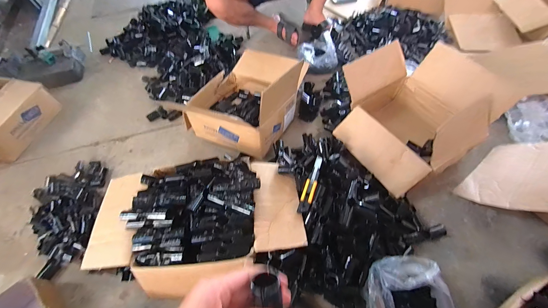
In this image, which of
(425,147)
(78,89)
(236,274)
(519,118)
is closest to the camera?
(236,274)

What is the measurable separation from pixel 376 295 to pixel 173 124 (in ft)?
3.082

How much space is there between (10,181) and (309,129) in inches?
45.88

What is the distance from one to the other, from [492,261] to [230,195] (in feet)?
2.507

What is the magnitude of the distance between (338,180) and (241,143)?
34.8 cm

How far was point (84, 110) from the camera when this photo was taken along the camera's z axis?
3.700 feet

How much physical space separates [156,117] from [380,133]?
2.947 feet

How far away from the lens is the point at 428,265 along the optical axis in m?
0.592

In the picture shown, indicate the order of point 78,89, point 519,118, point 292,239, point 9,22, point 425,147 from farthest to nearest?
point 9,22 > point 78,89 > point 519,118 > point 425,147 > point 292,239

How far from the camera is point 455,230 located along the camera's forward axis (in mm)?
749

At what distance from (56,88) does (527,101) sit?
209.6cm

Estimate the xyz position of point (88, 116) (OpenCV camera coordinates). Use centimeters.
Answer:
(-84.0, -17.1, 110.7)

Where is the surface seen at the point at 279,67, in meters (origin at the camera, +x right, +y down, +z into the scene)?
(0.020, -0.331, 0.937)

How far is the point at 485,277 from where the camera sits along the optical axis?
672mm

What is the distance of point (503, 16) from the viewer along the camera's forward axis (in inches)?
53.37

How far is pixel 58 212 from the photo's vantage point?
0.788 m

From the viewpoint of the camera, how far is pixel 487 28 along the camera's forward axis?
1.345 metres

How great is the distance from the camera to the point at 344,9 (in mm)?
1578

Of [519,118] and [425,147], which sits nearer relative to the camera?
[425,147]

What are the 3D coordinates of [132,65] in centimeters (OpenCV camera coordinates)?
(-74.9, -46.7, 129.4)

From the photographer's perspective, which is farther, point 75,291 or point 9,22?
point 9,22

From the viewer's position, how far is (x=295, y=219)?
668mm

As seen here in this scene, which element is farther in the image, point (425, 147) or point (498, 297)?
point (425, 147)
